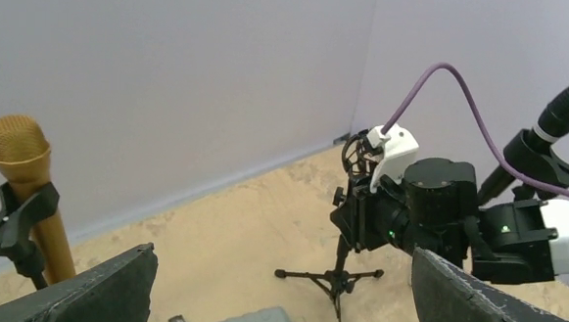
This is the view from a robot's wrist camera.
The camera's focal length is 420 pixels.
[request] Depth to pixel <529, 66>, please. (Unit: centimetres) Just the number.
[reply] 76
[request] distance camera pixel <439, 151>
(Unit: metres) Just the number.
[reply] 0.97
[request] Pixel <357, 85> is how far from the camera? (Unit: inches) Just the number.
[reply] 44
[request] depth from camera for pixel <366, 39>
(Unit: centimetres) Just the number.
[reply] 105
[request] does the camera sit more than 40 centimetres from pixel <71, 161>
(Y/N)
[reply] Y.
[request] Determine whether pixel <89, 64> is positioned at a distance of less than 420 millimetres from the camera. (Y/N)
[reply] N.
